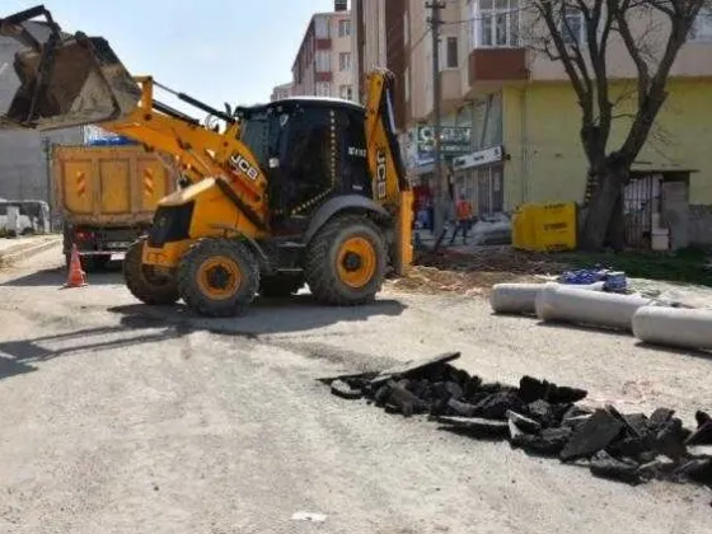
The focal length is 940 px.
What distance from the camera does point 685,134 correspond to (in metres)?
35.2

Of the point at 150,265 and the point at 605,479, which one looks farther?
the point at 150,265

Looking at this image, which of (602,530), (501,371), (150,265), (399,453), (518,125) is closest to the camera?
(602,530)

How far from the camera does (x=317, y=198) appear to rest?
43.5ft

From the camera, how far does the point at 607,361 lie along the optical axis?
9.25 metres

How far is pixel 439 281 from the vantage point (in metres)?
16.7

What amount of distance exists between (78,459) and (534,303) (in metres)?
7.63

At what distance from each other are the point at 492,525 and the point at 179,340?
6.35 metres

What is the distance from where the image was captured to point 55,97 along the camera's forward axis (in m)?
11.0

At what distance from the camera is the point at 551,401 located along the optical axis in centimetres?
703

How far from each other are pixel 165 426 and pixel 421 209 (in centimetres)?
3402

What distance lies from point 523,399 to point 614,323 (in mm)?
4410

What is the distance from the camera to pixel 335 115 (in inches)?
523

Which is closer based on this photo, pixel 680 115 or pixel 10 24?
pixel 10 24

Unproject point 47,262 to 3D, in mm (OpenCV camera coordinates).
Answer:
(-8309, -120, 25057)

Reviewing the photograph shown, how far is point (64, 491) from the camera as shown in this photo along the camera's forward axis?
5.26m

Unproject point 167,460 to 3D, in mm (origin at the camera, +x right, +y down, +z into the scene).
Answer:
(-1179, 1211, 5843)

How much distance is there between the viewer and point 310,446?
6.17 metres

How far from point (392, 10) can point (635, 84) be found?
2218 centimetres

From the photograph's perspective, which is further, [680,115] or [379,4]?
[379,4]

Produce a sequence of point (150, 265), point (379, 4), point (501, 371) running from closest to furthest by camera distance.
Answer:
point (501, 371), point (150, 265), point (379, 4)

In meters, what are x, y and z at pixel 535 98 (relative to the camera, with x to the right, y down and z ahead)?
(6.48, -6.08, 34.49)

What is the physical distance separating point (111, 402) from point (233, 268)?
492cm
